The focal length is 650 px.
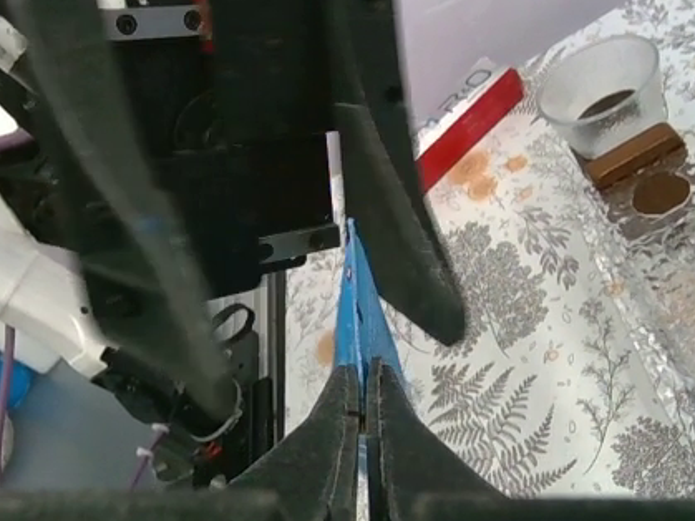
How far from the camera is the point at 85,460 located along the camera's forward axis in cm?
73.2

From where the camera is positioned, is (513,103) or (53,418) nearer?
(513,103)

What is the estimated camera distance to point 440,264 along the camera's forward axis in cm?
18.8

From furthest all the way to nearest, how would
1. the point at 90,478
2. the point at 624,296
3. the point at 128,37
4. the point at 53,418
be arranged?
1. the point at 53,418
2. the point at 90,478
3. the point at 624,296
4. the point at 128,37

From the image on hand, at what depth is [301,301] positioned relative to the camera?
0.673 metres

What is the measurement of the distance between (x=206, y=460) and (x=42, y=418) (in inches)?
14.87

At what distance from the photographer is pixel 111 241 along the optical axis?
0.172 m

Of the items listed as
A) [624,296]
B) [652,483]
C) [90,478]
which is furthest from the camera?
[90,478]

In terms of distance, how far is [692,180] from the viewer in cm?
38.7

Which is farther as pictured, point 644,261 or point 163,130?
point 644,261

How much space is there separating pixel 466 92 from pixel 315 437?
1.974ft

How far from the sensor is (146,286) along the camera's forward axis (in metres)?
0.162

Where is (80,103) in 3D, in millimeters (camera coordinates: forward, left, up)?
(170, 68, 40)

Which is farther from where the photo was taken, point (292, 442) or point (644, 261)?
point (644, 261)

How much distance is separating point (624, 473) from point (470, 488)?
34.7cm

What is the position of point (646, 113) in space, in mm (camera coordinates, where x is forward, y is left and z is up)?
(418, -193, 95)

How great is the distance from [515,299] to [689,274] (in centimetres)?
16.4

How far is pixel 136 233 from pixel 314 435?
0.085m

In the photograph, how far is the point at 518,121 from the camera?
25.43 inches

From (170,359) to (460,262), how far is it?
438 millimetres

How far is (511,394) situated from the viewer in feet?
1.494

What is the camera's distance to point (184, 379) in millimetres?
152

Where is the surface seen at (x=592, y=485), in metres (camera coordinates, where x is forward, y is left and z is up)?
(0.381, -0.148, -0.136)
